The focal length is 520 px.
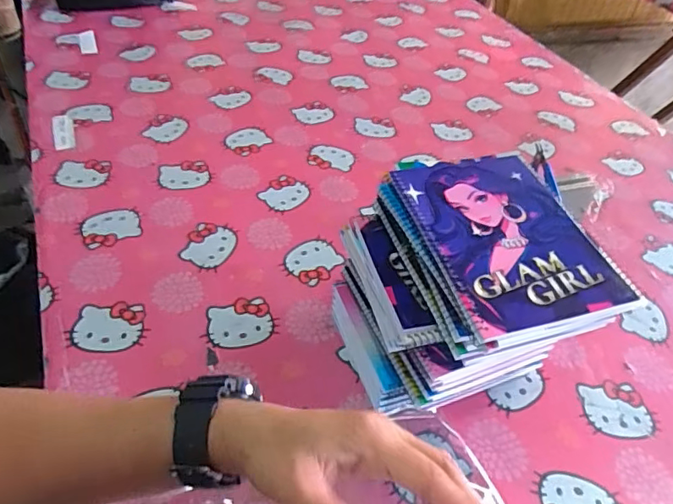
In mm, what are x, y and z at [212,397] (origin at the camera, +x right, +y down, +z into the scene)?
(-70, 82, 300)

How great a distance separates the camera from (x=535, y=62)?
131.5 centimetres

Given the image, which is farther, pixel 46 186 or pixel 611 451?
pixel 46 186

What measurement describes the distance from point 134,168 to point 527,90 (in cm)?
87.0

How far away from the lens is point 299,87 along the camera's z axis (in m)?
1.109

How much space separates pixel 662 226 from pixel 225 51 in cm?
96.2

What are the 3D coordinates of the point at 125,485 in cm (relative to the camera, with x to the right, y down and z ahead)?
(-12.1, 13.4, 30.5)

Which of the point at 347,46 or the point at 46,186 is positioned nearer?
the point at 46,186

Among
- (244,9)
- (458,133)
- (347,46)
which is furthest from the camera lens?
(244,9)

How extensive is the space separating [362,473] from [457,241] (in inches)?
9.53

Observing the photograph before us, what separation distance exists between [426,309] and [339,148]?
53.4 cm

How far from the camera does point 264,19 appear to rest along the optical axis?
1.361m

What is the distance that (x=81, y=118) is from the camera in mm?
953

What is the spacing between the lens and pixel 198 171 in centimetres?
86.8

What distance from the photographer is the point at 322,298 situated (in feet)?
2.252

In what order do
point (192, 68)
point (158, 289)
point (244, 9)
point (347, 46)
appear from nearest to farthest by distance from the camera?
point (158, 289) → point (192, 68) → point (347, 46) → point (244, 9)

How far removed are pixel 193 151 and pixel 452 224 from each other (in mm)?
576

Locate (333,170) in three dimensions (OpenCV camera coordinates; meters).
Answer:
(-0.004, -0.140, 0.901)

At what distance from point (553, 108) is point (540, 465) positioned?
33.04 inches

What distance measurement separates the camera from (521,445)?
56.6 centimetres

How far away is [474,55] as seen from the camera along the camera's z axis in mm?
1296

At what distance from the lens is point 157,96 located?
1.025 meters

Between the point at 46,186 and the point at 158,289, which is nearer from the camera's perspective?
the point at 158,289
